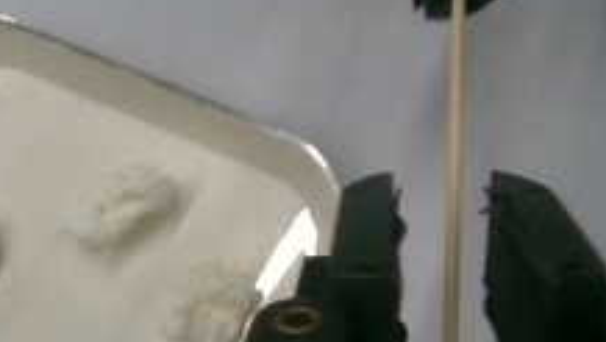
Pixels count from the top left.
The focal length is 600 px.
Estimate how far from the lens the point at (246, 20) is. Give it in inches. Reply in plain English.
By my estimate, the point at (246, 20) is 8.1 inches from the camera.

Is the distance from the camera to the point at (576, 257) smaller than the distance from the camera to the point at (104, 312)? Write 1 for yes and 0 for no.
1

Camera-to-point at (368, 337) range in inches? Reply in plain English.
The point at (368, 337) sits 2.9 inches from the camera.

